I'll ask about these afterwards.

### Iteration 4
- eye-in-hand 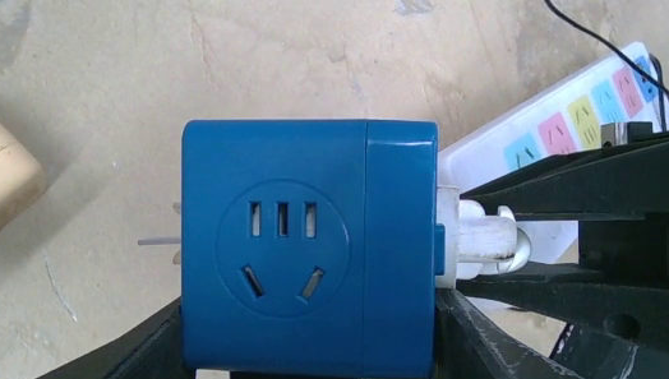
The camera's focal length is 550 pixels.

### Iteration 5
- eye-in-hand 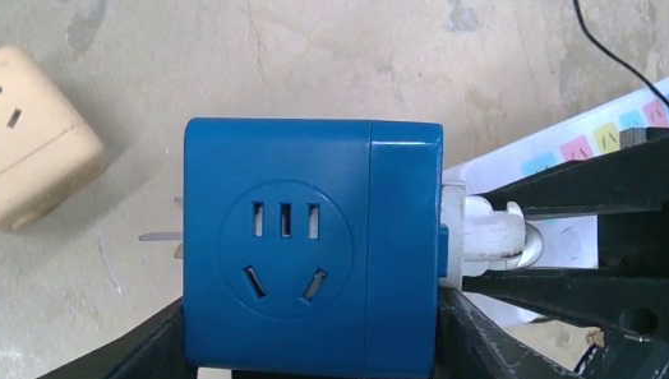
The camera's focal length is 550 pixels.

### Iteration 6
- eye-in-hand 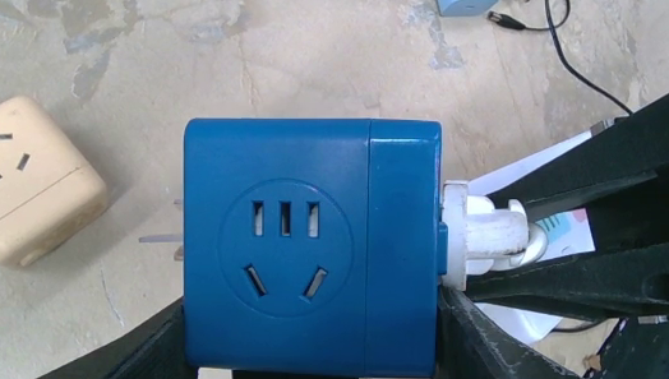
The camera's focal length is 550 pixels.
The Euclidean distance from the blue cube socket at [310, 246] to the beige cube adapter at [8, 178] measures 0.18 metres.
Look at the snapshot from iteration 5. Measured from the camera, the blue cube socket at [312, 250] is 0.12 metres away.
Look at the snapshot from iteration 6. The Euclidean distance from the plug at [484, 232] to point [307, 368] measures 0.06 metres.
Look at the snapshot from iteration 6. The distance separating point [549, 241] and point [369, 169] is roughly 0.09 metres.
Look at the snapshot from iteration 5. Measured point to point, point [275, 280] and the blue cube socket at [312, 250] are 0.01 metres apart.
